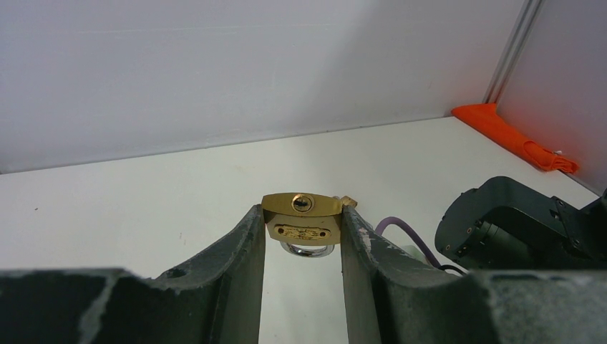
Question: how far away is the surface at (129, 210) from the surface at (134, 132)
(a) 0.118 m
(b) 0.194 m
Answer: b

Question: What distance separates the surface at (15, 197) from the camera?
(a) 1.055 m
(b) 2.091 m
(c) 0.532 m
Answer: c

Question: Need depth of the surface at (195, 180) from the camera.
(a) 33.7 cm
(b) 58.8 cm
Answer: b

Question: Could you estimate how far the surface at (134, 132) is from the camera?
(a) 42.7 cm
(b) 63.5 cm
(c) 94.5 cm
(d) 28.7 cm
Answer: b

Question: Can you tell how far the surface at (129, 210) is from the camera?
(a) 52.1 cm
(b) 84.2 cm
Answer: a

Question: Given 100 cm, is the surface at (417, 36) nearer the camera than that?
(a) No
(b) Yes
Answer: b

